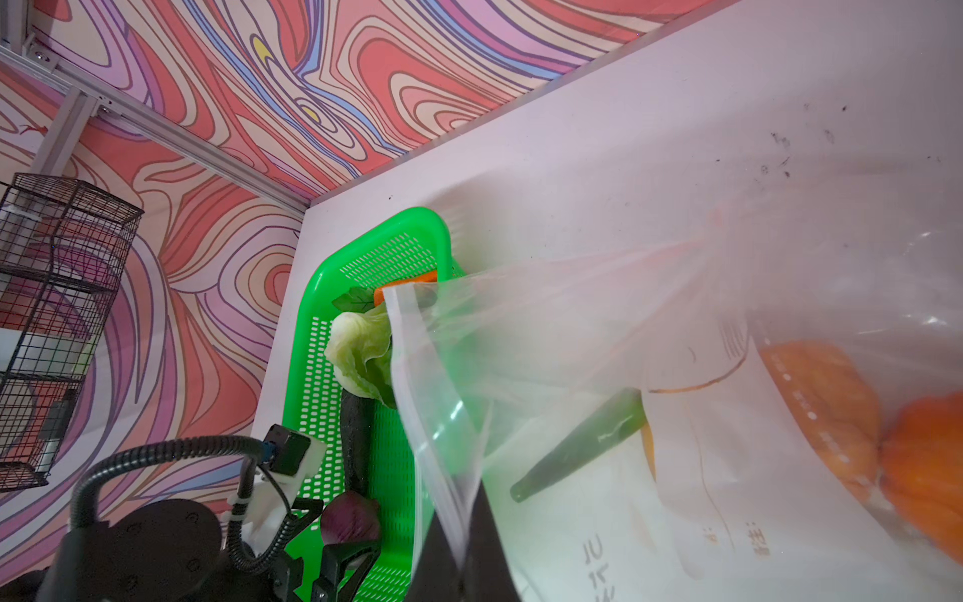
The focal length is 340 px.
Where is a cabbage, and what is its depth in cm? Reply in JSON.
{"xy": [359, 339], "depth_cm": 36.4}
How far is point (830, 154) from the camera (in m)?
0.25
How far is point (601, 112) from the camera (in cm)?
38.2
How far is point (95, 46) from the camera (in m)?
0.52
